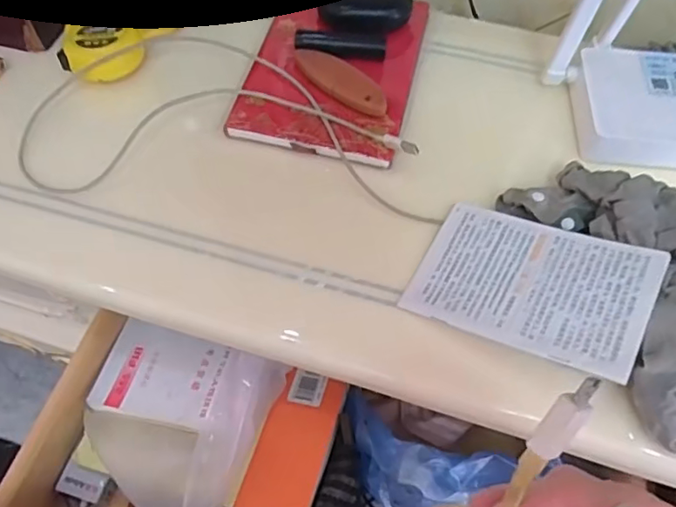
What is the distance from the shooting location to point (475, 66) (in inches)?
21.08

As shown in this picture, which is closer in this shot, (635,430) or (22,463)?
(635,430)

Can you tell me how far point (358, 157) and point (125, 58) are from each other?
0.238m

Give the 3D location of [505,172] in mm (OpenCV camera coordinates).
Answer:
(144, -70, 485)

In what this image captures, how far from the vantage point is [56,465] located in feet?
1.513

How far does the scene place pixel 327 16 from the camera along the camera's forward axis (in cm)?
53.6

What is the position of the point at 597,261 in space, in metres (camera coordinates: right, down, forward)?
(0.177, 0.006, 0.389)

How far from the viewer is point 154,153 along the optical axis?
46.4cm

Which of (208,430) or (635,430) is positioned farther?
(208,430)

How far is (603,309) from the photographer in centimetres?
36.3

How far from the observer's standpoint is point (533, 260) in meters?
0.403

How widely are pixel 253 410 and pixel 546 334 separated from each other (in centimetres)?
22.6

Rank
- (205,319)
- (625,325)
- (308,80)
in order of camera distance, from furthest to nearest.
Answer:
(308,80)
(205,319)
(625,325)

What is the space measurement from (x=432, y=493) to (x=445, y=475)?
17 millimetres

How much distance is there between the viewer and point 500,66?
1.771 ft

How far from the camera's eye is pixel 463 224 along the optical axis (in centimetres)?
43.5

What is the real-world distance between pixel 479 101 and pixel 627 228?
0.190 metres

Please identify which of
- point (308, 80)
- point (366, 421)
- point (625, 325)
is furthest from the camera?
point (308, 80)

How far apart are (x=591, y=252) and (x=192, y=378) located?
0.333 metres

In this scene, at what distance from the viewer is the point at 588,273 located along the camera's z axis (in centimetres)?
38.5

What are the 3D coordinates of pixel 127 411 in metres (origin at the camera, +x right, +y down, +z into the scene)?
(-0.177, 0.133, 0.463)

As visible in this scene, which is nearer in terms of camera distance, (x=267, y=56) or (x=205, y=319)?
(x=205, y=319)

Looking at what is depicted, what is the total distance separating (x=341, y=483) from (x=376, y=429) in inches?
1.93
